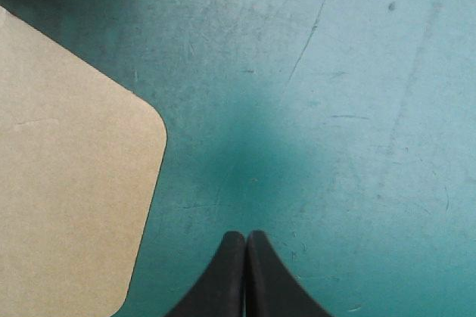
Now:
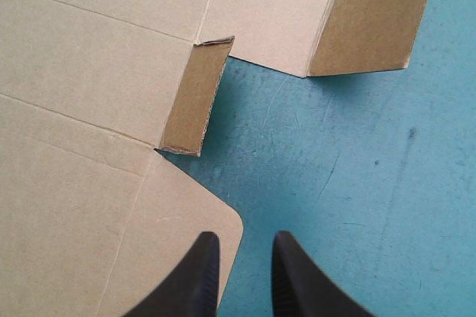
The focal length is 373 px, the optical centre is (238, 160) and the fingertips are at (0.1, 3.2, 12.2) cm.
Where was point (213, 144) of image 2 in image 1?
out of view
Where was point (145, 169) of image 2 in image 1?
out of view
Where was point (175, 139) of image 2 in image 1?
out of view
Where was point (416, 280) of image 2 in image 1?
[442, 198]
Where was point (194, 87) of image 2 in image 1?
out of view
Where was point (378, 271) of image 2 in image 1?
[383, 189]
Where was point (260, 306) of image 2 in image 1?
[201, 251]
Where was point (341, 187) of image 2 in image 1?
[330, 54]
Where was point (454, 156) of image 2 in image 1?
out of view
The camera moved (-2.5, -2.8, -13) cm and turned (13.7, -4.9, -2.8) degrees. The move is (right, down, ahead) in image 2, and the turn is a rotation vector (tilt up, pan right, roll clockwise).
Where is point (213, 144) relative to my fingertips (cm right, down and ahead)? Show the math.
Match in image 1: out of view, so can't triangulate
Depth ≈ 32.7 cm
Right of the camera = (x - centre x) × depth / focal length = (213 - 238) × 32.7 / 373 = -2.2 cm
Down from the camera = (y - centre y) × depth / focal length = (144 - 160) × 32.7 / 373 = -1.4 cm
From the fingertips = (right, down, depth) - fingertips = (-2.2, -1.4, 32.7) - (0.1, 3.2, 12.2) = (-2.3, -4.6, 20.5) cm
Is that point where the fingertips would close? no
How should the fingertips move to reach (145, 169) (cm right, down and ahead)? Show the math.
Match in image 1: out of view, so can't triangulate
Depth ≈ 33.2 cm
Right of the camera = (x - centre x) × depth / focal length = (145 - 238) × 33.2 / 373 = -8.3 cm
Down from the camera = (y - centre y) × depth / focal length = (169 - 160) × 33.2 / 373 = 0.8 cm
From the fingertips = (right, down, depth) - fingertips = (-8.3, 0.8, 33.2) - (0.1, 3.2, 12.2) = (-8.4, -2.4, 21.0) cm
Is that point where the fingertips would close? no
